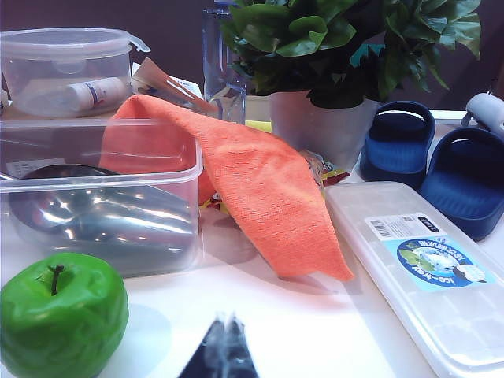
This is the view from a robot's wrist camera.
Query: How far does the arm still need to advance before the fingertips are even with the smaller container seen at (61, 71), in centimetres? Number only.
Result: 34.3
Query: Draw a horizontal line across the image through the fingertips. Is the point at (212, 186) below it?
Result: no
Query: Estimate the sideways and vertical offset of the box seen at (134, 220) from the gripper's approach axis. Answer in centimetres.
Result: left: 9.5 / down: 9.5
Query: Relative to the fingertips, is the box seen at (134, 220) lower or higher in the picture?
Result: higher
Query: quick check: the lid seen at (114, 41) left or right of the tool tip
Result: left
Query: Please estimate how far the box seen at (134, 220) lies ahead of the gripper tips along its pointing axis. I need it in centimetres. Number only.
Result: 17.3
